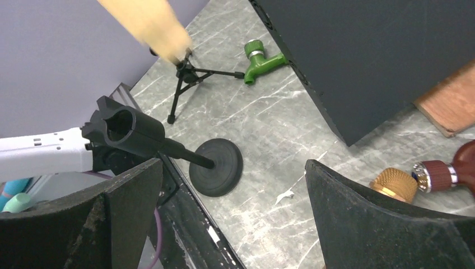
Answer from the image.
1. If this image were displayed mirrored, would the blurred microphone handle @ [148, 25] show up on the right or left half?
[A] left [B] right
[B]
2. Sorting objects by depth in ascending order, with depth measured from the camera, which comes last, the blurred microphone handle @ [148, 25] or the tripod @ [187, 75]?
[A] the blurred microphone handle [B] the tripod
[B]
